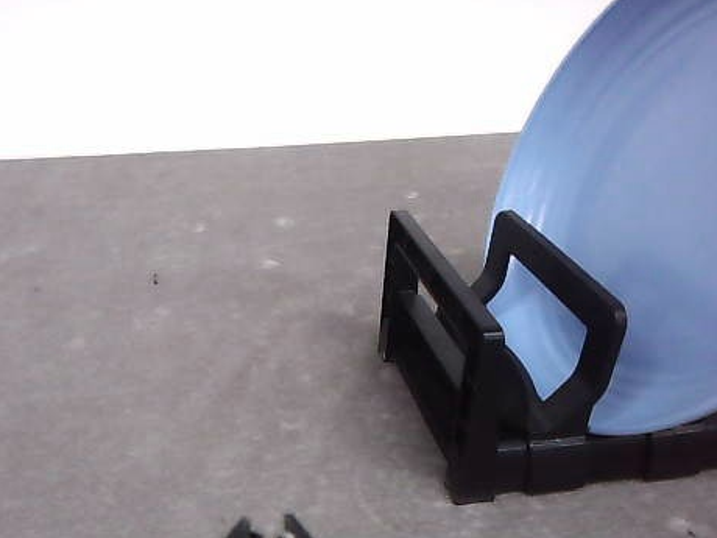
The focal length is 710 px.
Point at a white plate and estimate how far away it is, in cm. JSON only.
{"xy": [625, 167], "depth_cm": 32.8}
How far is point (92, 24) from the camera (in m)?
0.63
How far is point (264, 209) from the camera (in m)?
0.57
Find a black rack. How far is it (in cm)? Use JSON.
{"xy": [507, 440], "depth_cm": 28.5}
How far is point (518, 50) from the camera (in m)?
0.67
